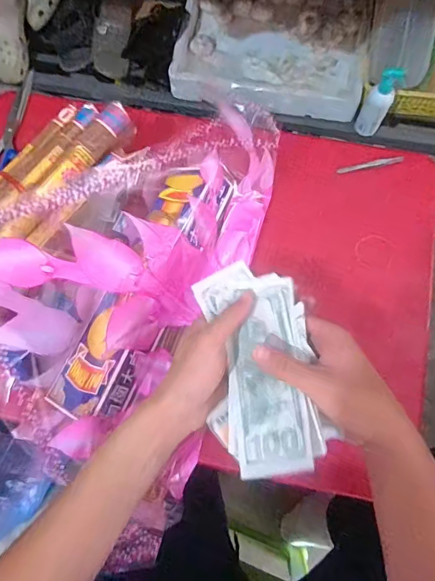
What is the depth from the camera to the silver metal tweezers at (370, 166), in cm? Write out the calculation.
Edge pixels: (336, 172), (403, 158)
Real span across the view ≈ 8.9 cm
Span in the image = sqrt((403 - 336)^2 + (172 - 158)^2) = 68 px
Focal length ≈ 410 px
Distance from the camera = focal length * real span / span in the image = 410 * 8.9 / 68 = 53.7 cm
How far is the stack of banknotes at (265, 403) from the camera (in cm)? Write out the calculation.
Edge pixels: (229, 265), (288, 475)
Real span across the view ≈ 19.0 cm
Span in the image = sqrt((288 - 229)^2 + (475 - 265)^2) = 218 px
Distance from the camera = focal length * real span / span in the image = 410 * 19.0 / 218 = 35.7 cm
